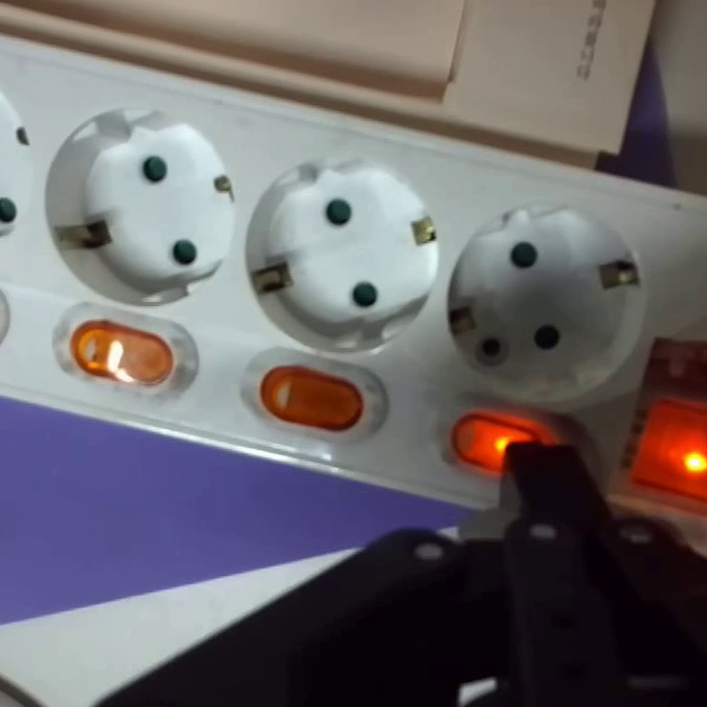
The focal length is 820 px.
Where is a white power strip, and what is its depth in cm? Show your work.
Pixel: (319, 236)
Endpoints: (233, 449), (312, 108)
Size in pixels = √((312 − 233)² + (449 − 108)²) = 350 px
Actual size ≈ 7.3 cm
Depth = focal length × actual size / size in pixels = 820 × 7.3 / 350 = 17.1 cm
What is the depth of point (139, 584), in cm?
22.9
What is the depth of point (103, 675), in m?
0.237
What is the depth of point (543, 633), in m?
0.095
